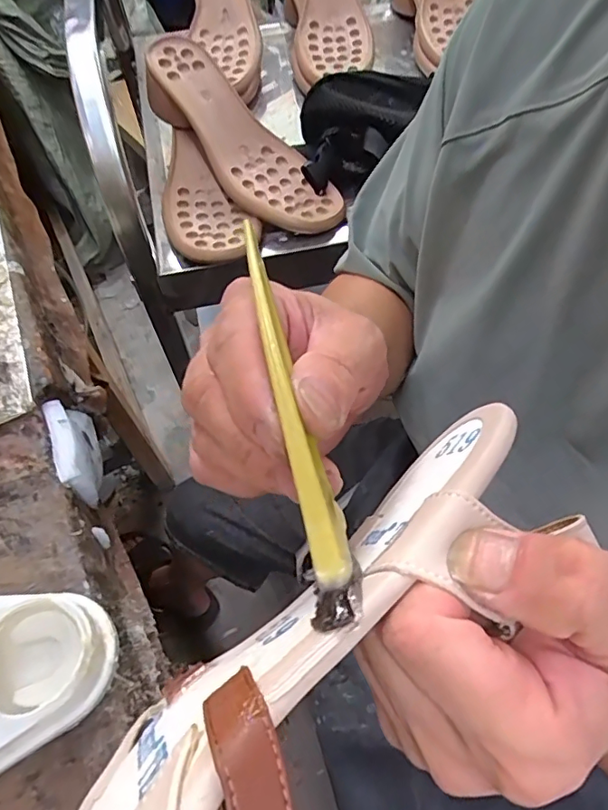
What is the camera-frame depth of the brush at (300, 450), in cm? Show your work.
Opposite edges: (251, 222), (326, 632)
True span parallel to the image plane ~ 11.9 cm
Apparent span = sqrt((326 - 251)**2 + (632 - 222)**2) = 417 px
Focal length ~ 530 px
Distance from the camera = focal length * true span / apparent span = 530 * 11.9 / 417 = 15.1 cm
